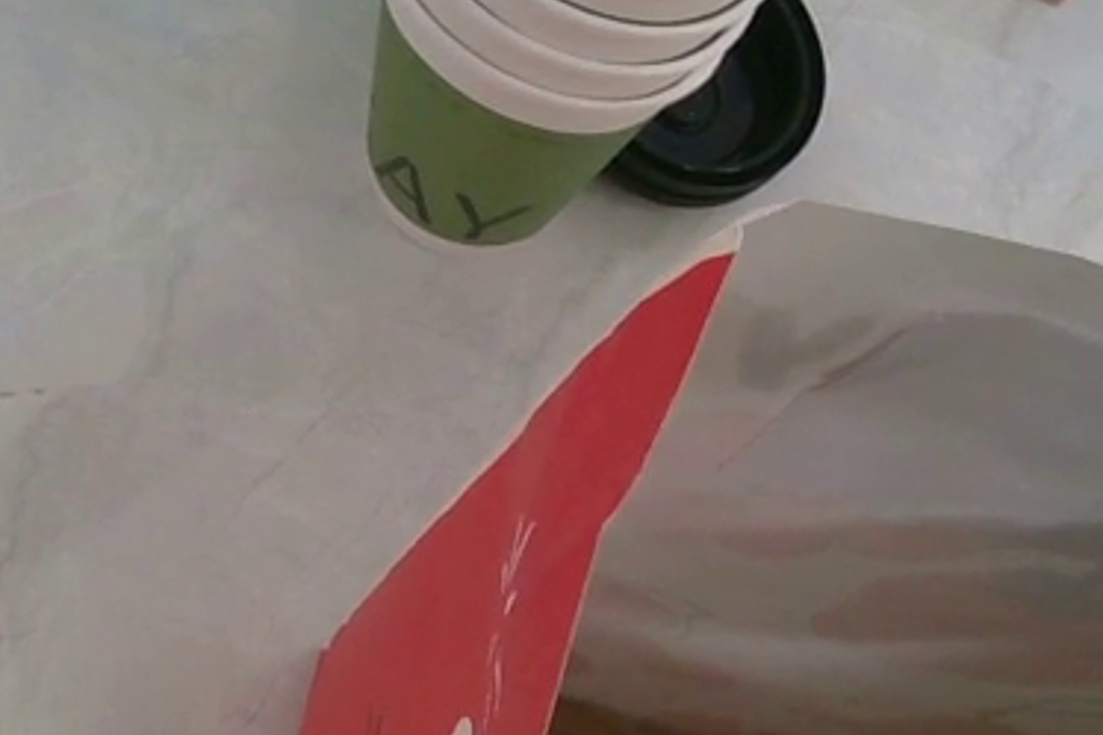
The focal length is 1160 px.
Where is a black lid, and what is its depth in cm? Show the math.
Pixel: (741, 128)
Opposite edges: (663, 202), (819, 37)
Apparent span = √((819 − 663)² + (202 − 37)²) = 227 px
Physical span ≈ 7.9 cm
Distance from the camera = focal length × physical span ÷ apparent span = 1160 × 7.9 ÷ 227 = 40.4 cm
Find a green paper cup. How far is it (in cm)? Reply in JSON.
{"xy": [482, 152], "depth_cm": 30.1}
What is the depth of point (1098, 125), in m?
0.47
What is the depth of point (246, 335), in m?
0.35
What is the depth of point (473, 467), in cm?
36.0
